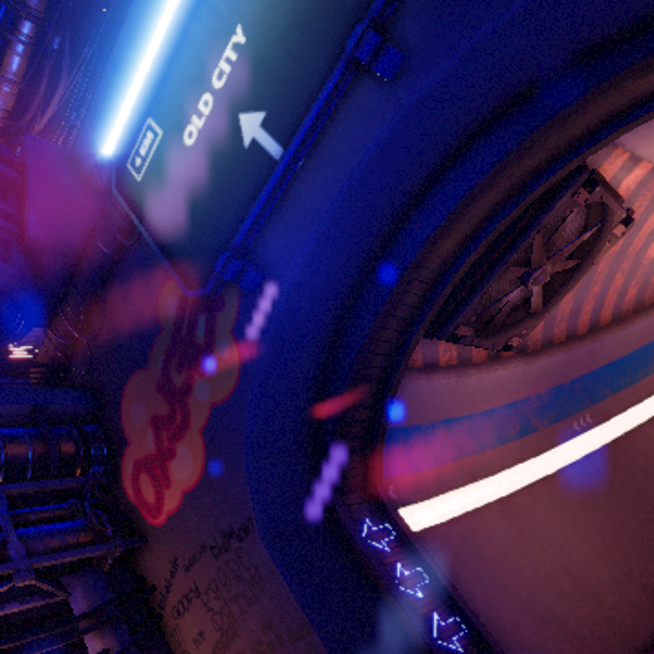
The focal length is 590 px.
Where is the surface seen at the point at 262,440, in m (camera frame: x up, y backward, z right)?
(-2.73, -13.59, -1.54)

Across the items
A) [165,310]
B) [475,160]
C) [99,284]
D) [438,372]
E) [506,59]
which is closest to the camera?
[506,59]

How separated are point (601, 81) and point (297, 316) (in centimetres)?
743

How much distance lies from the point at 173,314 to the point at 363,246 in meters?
5.27

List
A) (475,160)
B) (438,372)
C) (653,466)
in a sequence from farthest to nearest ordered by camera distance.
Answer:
(653,466) → (438,372) → (475,160)

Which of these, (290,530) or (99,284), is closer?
(290,530)

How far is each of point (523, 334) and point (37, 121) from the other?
3168cm

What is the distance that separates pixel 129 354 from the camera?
16.3 meters

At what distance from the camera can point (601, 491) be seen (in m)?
23.9

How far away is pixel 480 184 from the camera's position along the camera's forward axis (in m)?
13.2

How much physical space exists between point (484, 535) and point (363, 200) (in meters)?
12.2

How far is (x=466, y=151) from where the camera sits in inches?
529

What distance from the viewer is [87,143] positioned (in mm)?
21622

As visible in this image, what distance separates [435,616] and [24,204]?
16784 mm

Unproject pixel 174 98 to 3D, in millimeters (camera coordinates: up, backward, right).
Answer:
(5575, -14895, -3803)

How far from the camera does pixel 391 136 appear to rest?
39.1ft

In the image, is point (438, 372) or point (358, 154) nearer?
point (358, 154)

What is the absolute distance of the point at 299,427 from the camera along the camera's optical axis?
1458 cm

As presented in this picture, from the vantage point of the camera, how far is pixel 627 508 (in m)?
23.6

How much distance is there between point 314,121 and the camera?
11972mm

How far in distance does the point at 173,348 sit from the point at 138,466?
350 centimetres

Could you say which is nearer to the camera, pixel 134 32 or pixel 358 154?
pixel 358 154

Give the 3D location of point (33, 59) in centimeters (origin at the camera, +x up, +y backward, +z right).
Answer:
(1626, -3676, -1813)
